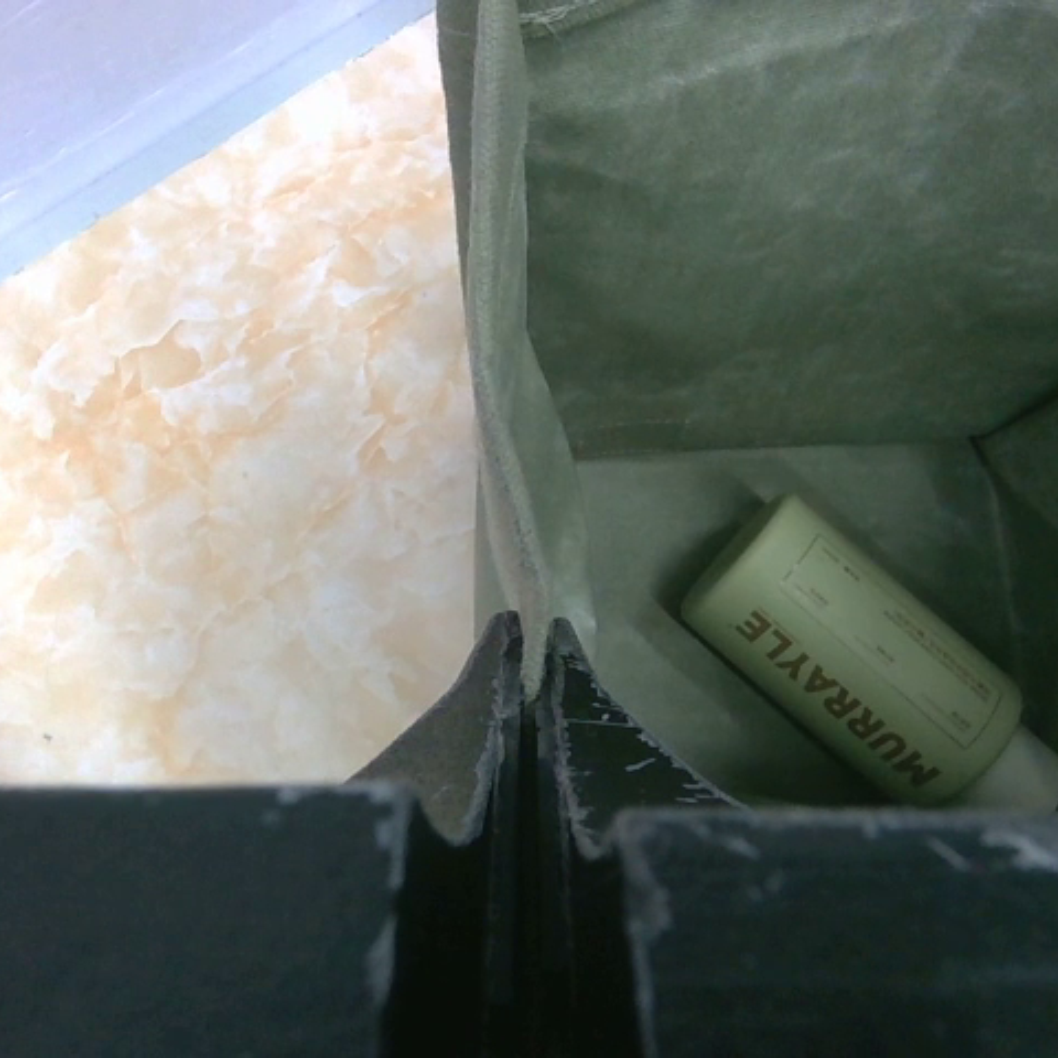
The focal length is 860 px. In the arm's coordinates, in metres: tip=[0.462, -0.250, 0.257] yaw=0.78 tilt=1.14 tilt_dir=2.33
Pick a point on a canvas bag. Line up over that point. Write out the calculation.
Canvas bag: pixel (805, 221)
Spot straight below the gripper: (514, 715)
Offset right in the image ≈ 0.076 m
Offset up in the image ≈ 0.122 m
Image right, in the arm's axes = (cos(yaw), sin(yaw)) = (cos(0.78), sin(0.78)) = (0.711, 0.703)
Image up, in the arm's axes = (-sin(yaw), cos(yaw)) = (-0.703, 0.711)
Move = offset right · image right + offset up · image up = 0.076 · (0.711, 0.703) + 0.122 · (-0.703, 0.711) = (-0.032, 0.140) m
Goal = tip + move = (0.462, -0.250) + (-0.032, 0.140) = (0.430, -0.110) m
Distance to move = √((-0.032)² + 0.140²) = 0.144 m
Lined up before moving (within 0.02 m)? 0.144 ≥ 0.02, so no
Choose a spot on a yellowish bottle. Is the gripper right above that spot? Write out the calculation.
Yellowish bottle: pixel (871, 673)
Spot straight below the gripper: (514, 715)
Offset right in the image ≈ 0.131 m
Offset up in the image ≈ 0.013 m
Image right, in the arm's axes = (cos(yaw), sin(yaw)) = (cos(0.78), sin(0.78)) = (0.711, 0.703)
Image up, in the arm's axes = (-sin(yaw), cos(yaw)) = (-0.703, 0.711)
Move = offset right · image right + offset up · image up = 0.131 · (0.711, 0.703) + 0.013 · (-0.703, 0.711) = (0.084, 0.101) m
Goal = tip + move = (0.462, -0.250) + (0.084, 0.101) = (0.546, -0.149) m
Distance to move = √(0.084² + 0.101²) = 0.131 m
Lined up (within 0.02 m)? 0.131 ≥ 0.02, so no
